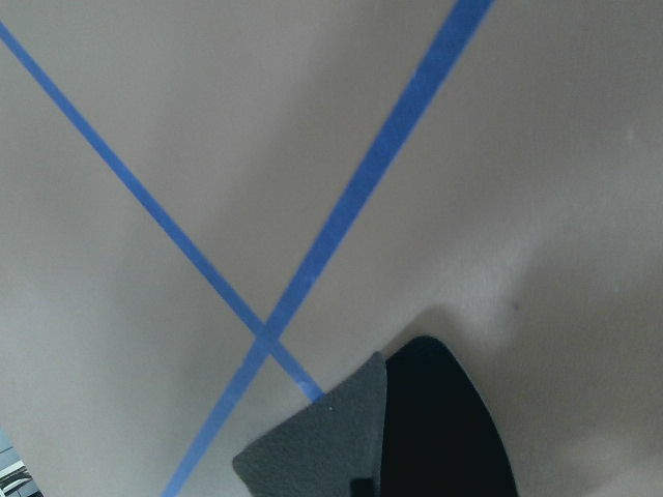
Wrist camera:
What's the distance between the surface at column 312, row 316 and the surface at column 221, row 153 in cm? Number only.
8.3

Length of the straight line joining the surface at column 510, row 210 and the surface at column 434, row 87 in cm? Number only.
4.6

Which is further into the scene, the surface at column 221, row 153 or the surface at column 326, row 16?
surface at column 221, row 153

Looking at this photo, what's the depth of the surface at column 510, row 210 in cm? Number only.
14.9

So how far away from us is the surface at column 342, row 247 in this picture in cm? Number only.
18.9

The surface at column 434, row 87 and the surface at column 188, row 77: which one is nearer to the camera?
surface at column 434, row 87

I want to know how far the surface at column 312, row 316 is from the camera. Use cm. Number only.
20.7

